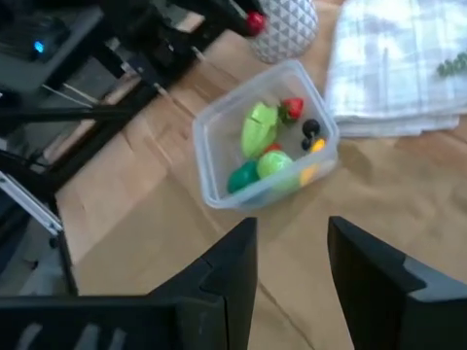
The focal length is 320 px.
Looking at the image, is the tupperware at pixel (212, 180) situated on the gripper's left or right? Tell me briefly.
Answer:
Left.
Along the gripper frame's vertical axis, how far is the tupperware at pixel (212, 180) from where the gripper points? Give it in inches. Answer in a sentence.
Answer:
It's 3.4 inches down.
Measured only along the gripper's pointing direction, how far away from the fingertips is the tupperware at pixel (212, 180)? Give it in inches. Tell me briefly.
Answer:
10.5 inches more.
